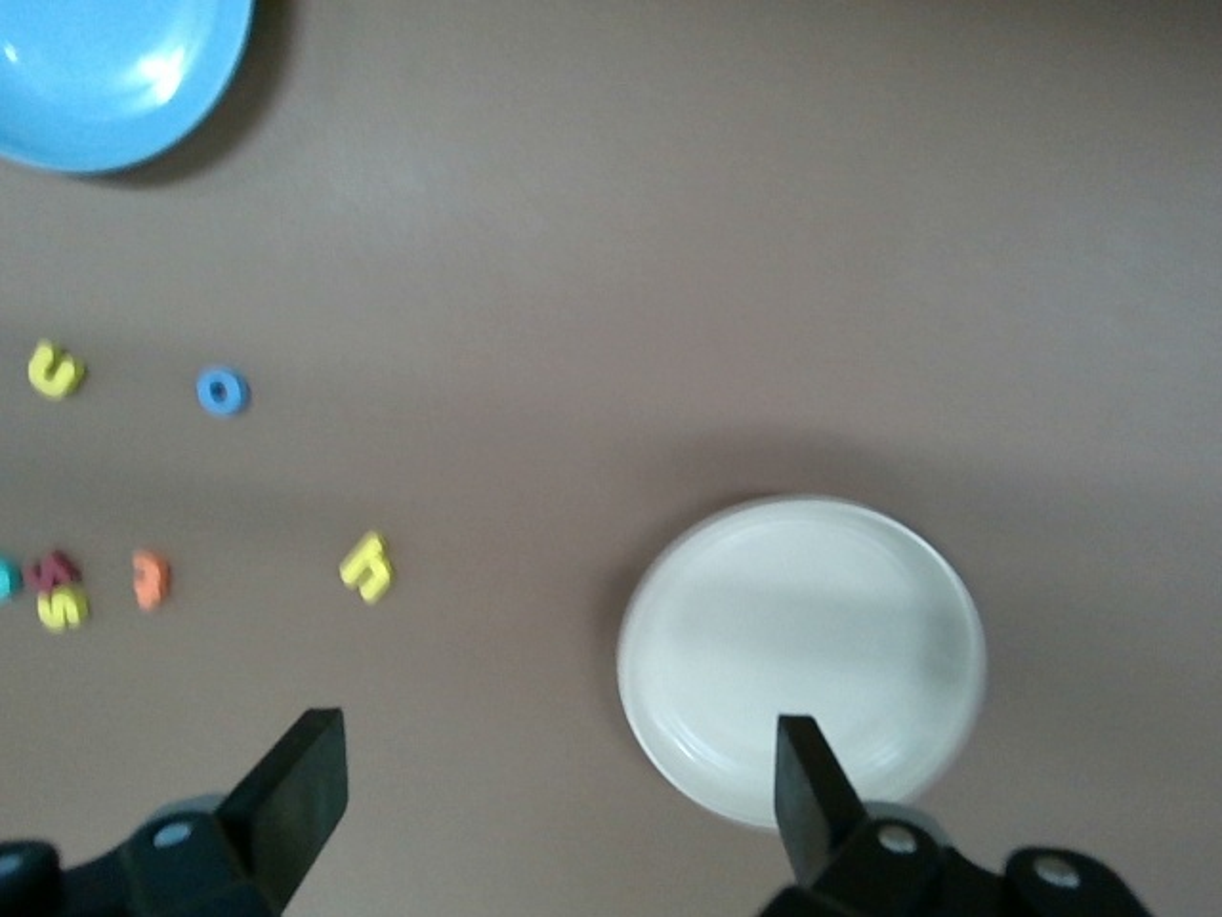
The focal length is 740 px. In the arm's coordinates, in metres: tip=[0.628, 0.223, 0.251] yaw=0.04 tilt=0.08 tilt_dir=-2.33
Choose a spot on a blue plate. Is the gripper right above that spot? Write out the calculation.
Blue plate: pixel (107, 81)
Where the gripper would land: (617, 489)
Offset right in the picture ≈ -0.263 m
Offset up in the picture ≈ 0.221 m
Picture right, in the arm's axes = (cos(yaw), sin(yaw)) = (cos(0.04), sin(0.04)) = (0.999, 0.040)
Picture up, in the arm's axes = (-sin(yaw), cos(yaw)) = (-0.040, 0.999)
Move = offset right × picture right + offset up × picture up = -0.263 × (0.999, 0.040) + 0.221 × (-0.040, 0.999) = (-0.272, 0.210) m
Goal = tip + move = (0.628, 0.223) + (-0.272, 0.210) = (0.356, 0.433) m
Length of the move = √((-0.272)² + 0.210²) = 0.344 m
Lined up (within 0.02 m)? 0.344 ≥ 0.02, so no
